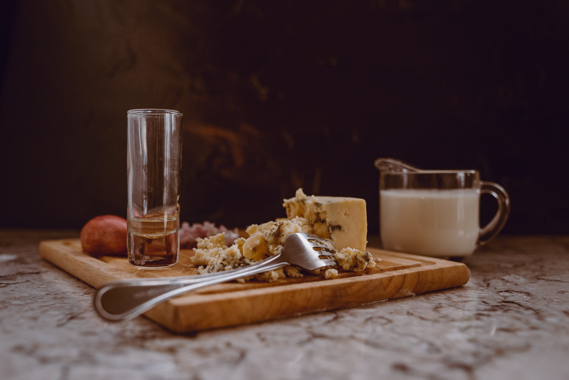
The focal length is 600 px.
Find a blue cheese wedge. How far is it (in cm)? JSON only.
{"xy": [332, 218], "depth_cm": 45.5}
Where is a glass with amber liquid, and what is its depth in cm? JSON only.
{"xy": [153, 187], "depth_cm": 41.7}
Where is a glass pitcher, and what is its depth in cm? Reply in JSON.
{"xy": [435, 209], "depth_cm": 51.6}
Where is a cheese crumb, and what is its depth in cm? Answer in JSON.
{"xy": [354, 260], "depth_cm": 40.5}
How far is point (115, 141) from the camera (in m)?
0.71
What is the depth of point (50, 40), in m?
0.69
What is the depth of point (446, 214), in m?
0.52
